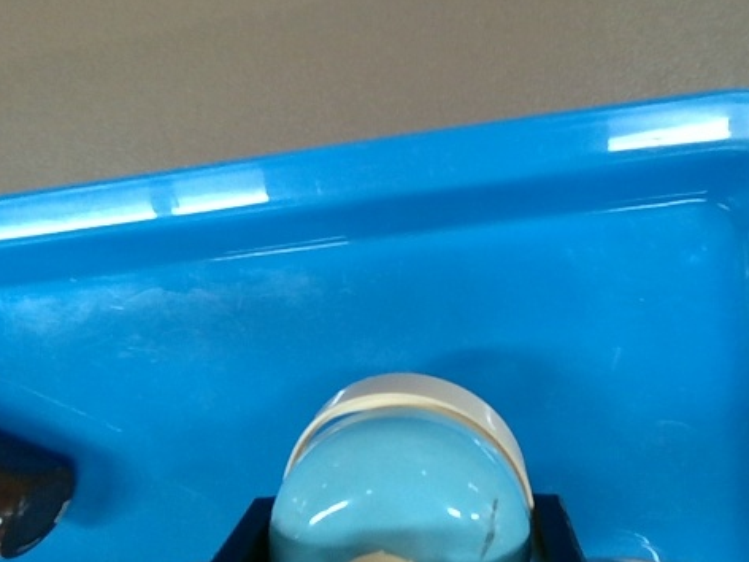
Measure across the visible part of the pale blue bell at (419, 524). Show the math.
Actual size ≈ 5.6 cm
Opposite edges: (270, 524), (530, 524)
Apparent size = 530 - 270 = 260 px
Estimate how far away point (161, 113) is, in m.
0.188
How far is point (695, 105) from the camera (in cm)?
13.7
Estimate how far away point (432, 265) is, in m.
0.181
